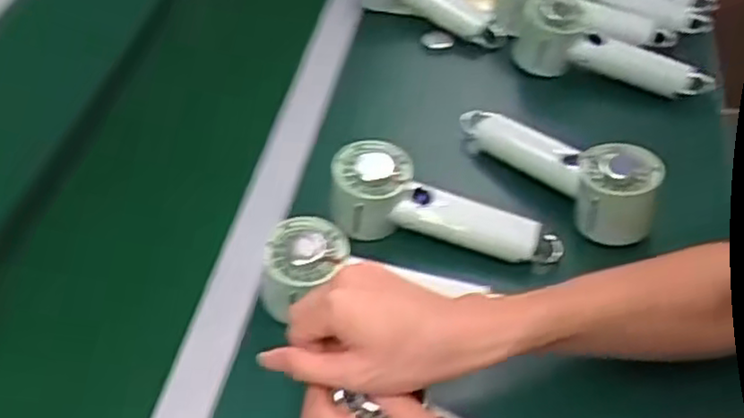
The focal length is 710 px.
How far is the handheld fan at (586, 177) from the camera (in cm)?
64.1
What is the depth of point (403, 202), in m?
0.588
